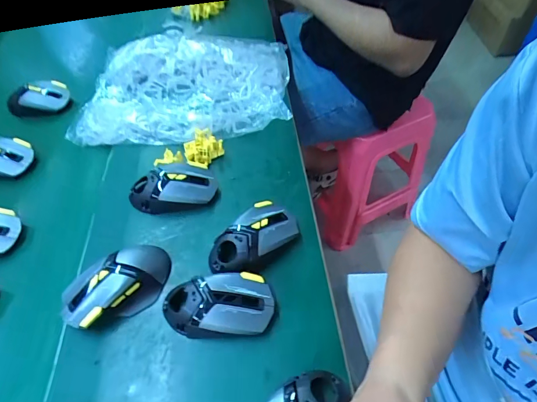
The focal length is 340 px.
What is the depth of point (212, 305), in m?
0.349
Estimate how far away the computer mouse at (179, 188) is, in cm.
47.3
